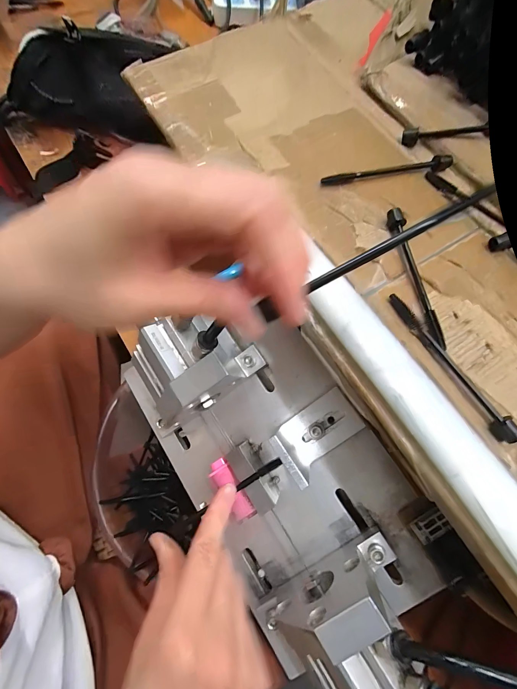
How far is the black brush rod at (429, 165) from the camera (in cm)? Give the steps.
Edge pixels: (321, 185), (453, 161)
Physical span ≈ 9.9 cm
Apparent span = √((453 - 321)² + (185 - 161)²) = 134 px
Focal length ≈ 310 px
Depth = focal length × physical span / apparent span = 310 × 9.9 / 134 = 22.9 cm
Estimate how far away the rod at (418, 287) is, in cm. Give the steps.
Edge pixels: (395, 208), (442, 349)
Physical span ≈ 9.5 cm
Apparent span = √((442 - 395)² + (349 - 208)²) = 149 px
Depth = focal length × physical span / apparent span = 310 × 9.5 / 149 = 19.8 cm
